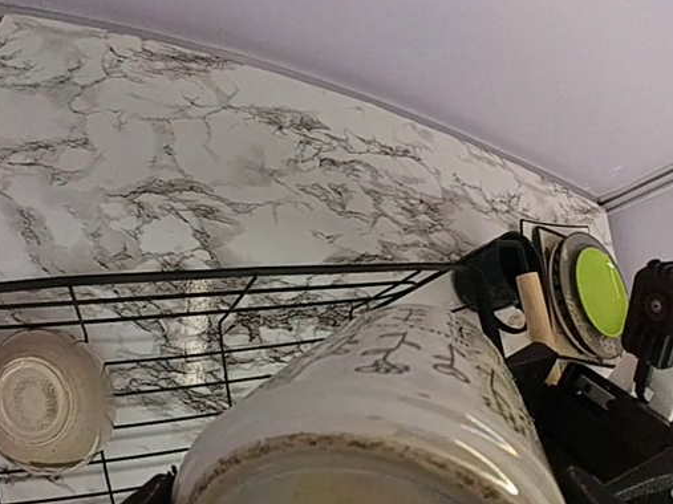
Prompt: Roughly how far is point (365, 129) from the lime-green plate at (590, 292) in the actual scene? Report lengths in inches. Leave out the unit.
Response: 16.9

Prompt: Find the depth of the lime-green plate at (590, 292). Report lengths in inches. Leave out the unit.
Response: 24.7

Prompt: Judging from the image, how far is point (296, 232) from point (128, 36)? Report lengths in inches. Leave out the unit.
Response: 12.4

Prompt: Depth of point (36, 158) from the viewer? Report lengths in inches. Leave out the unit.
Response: 14.4

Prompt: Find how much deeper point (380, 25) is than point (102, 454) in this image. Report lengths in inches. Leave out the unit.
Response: 7.2

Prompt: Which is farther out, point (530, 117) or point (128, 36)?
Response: point (530, 117)

